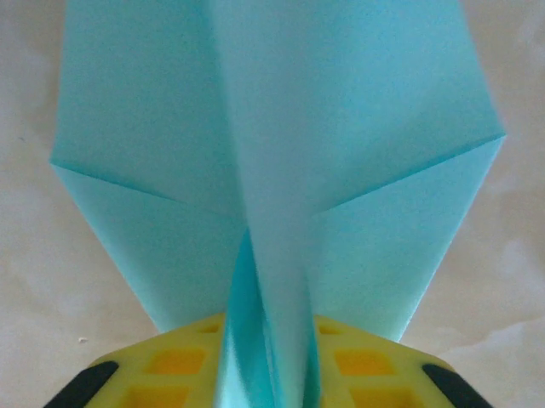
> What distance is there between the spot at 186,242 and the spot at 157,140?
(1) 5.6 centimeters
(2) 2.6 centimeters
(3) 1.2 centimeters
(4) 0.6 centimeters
(2)
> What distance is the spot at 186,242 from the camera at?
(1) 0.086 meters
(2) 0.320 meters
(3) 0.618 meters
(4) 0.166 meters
(1)
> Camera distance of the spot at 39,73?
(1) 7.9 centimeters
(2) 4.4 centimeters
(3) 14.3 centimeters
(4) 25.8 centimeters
(1)
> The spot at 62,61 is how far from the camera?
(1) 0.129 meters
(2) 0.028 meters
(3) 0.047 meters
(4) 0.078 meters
(4)
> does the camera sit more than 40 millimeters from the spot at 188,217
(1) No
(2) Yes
(2)
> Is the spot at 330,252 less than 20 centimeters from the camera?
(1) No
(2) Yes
(2)
